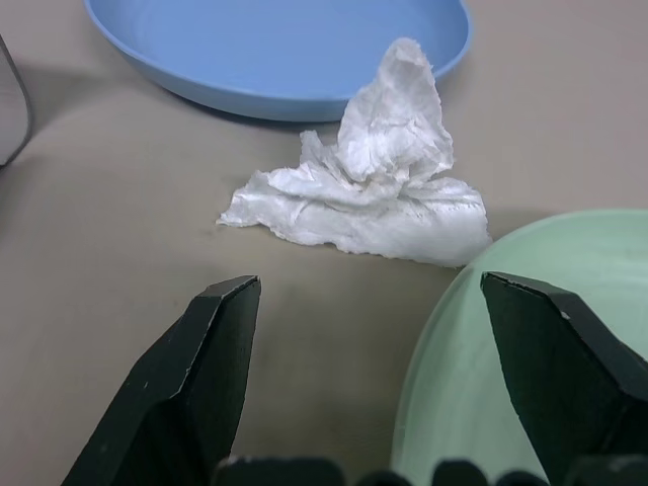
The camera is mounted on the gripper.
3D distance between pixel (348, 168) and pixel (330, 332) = 0.05 m.
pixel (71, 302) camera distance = 0.12 m.
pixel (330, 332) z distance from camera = 0.12 m.
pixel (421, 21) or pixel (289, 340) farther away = Pixel (421, 21).
